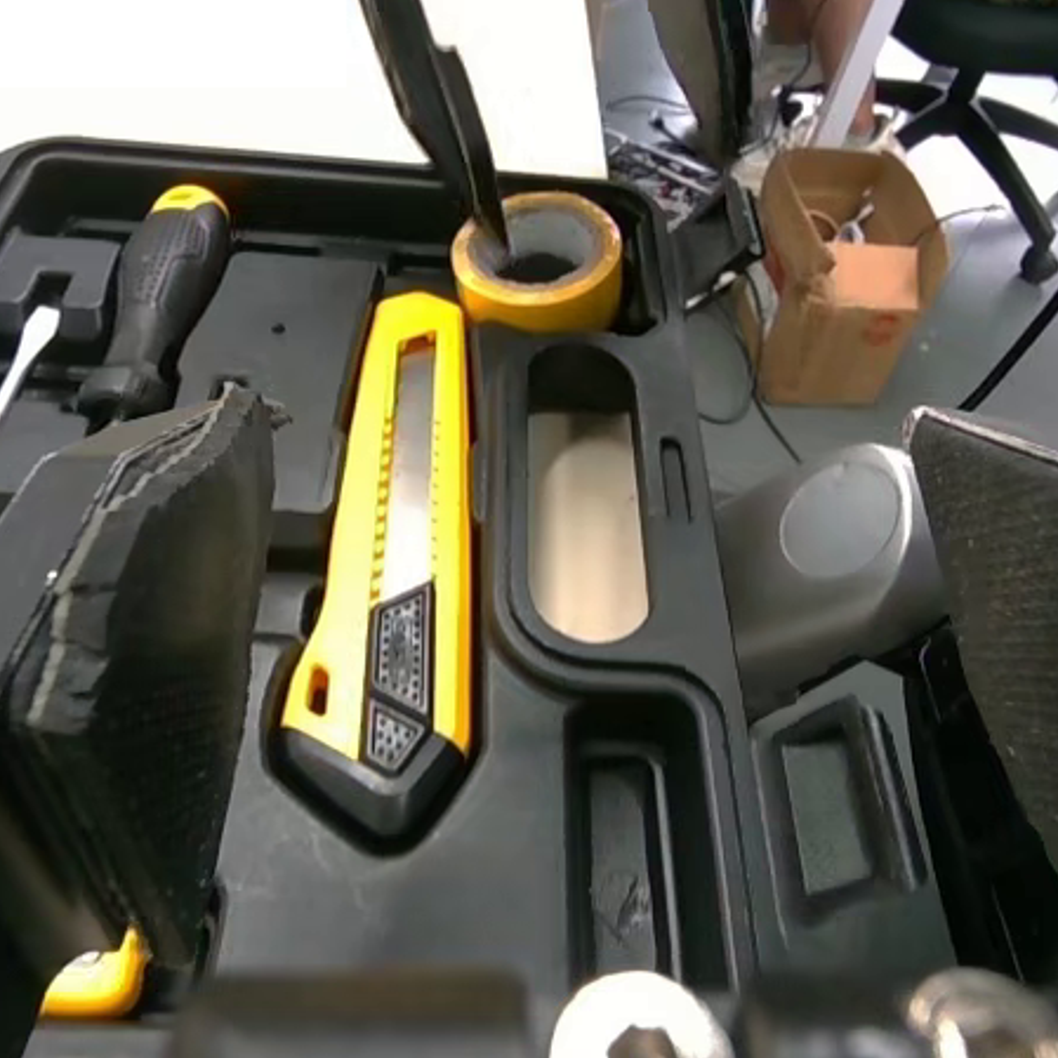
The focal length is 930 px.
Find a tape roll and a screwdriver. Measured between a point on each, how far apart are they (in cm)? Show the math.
Tape roll: pixel (559, 279), depth ≈ 24.2 cm
Screwdriver: pixel (175, 253), depth ≈ 24.2 cm
Gap across the image ≈ 10.1 cm
Depth gap = 24.2 - 24.2 = 0.0 cm
Straight-line distance = sqrt(gap across the image^2 + depth gap^2) = sqrt(10.1^2 + 0.0^2) = 10.1 cm
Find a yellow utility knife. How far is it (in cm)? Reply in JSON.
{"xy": [375, 743], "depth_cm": 16.9}
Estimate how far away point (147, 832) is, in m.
0.064
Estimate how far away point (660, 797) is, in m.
0.181
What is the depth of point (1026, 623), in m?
0.079
